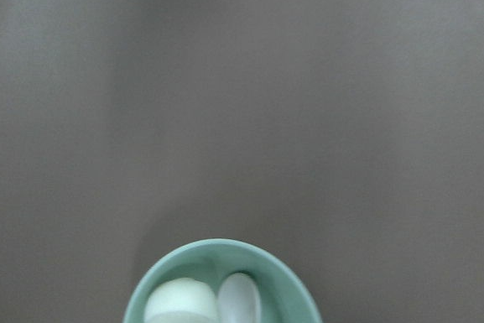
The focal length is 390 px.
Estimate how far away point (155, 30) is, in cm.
36.2
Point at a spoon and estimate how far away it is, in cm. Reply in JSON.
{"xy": [240, 302], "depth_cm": 29.6}
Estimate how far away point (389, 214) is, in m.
0.287
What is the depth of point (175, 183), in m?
0.329
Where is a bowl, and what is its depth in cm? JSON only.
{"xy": [299, 298], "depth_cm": 24.6}
